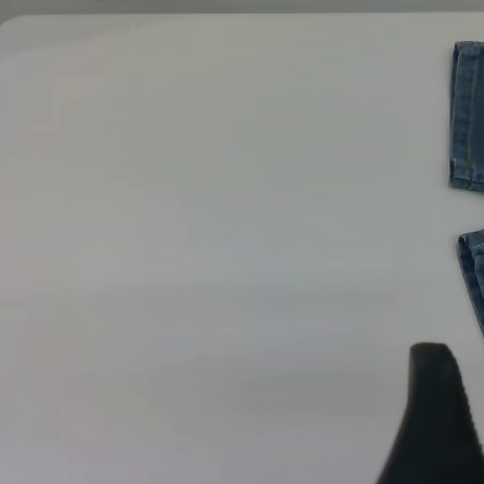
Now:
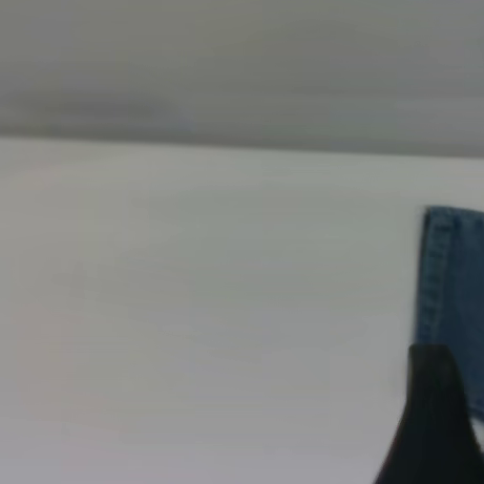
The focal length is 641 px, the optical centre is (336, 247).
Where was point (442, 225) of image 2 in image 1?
[470, 54]
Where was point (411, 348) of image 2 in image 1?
[448, 147]
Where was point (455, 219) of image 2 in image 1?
[482, 49]
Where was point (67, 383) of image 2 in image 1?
[140, 181]
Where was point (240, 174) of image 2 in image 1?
[280, 31]
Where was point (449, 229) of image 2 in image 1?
[477, 57]
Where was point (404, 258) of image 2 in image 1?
[437, 86]
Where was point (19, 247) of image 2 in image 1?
[88, 88]
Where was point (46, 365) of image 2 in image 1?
[120, 169]
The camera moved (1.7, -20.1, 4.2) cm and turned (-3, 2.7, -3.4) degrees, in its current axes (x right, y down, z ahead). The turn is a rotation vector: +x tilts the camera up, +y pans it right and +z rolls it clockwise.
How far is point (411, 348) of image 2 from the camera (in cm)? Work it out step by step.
In image 1: (448, 147)
Lens distortion: small
With the camera's turn undone = (448, 147) rotated by (3, -2.7, 3.4) degrees = (425, 119)
Shift in y = 119 - 348 = -229 px
Pixels from centre = 119 - 247 = -128 px
Depth = (focal length * move down - pixels from centre * move ahead) / shift = (641 * (-20.1) - (-128) * 4.2) / (-229) = (-12884.1 - (-537.6)) / (-229) = -12346.5 / (-229) = 53.9 cm
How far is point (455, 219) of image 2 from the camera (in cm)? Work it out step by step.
In image 1: (482, 49)
Lens distortion: small
With the camera's turn undone = (482, 49) rotated by (3, -2.7, 3.4) degrees = (465, 22)
Shift in y = 22 - 219 = -197 px
Pixels from centre = 22 - 247 = -225 px
Depth = (focal length * move down - pixels from centre * move ahead) / shift = (641 * (-20.1) - (-225) * 4.2) / (-197) = (-12884.1 - (-945)) / (-197) = -11939.1 / (-197) = 60.6 cm
